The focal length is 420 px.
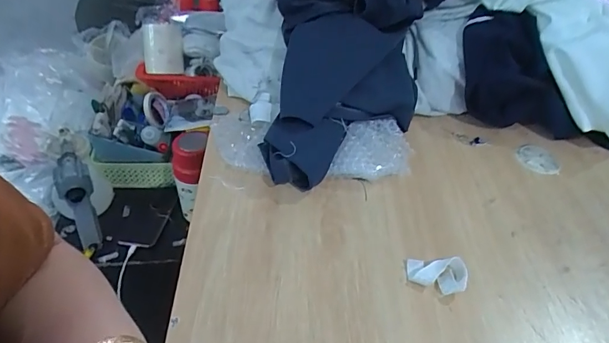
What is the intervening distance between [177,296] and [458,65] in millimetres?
534

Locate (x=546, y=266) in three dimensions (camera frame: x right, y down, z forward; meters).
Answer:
(0.285, 0.112, 0.488)

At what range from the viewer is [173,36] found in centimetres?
114.6

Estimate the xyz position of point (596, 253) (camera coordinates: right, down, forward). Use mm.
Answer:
(358, 101, 503)

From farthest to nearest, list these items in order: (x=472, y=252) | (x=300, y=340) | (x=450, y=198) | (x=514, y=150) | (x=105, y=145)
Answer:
(x=105, y=145) → (x=514, y=150) → (x=450, y=198) → (x=472, y=252) → (x=300, y=340)

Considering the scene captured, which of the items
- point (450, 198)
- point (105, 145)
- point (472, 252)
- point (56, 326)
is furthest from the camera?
point (105, 145)

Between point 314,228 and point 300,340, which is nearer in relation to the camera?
point 300,340

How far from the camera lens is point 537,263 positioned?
0.490m

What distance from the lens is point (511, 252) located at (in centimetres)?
50.0

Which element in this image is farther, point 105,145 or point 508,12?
point 105,145

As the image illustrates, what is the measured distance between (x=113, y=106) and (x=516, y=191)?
2.823 ft

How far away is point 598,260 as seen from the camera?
49.6cm

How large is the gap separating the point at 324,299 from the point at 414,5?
0.484 meters

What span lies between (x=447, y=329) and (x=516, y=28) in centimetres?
48.6

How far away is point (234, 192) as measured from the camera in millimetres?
547

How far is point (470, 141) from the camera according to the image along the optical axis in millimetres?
654

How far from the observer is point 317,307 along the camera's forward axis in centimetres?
43.4

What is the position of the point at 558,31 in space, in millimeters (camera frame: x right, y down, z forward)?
(398, -218, 635)

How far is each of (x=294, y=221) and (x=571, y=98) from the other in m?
0.466

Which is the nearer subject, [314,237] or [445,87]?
[314,237]

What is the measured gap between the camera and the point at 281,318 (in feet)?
1.371

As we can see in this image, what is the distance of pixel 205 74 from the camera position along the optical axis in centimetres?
114.1

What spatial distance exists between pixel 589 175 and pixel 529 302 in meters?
0.269
